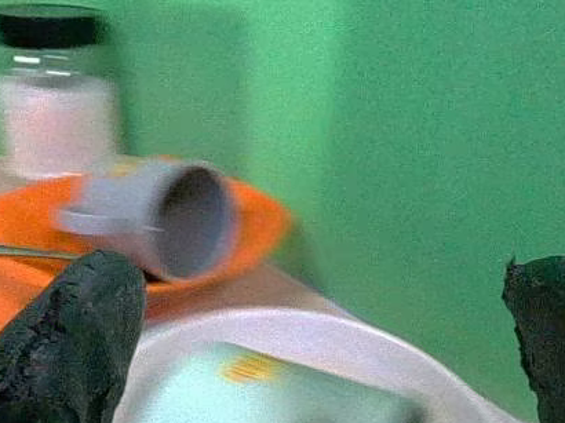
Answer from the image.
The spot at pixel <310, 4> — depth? approximately 32.3 centimetres
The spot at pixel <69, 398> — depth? approximately 6.8 centimetres
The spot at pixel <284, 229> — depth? approximately 35.1 centimetres
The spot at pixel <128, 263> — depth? approximately 9.6 centimetres
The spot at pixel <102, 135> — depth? approximately 51.3 centimetres
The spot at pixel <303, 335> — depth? approximately 23.8 centimetres
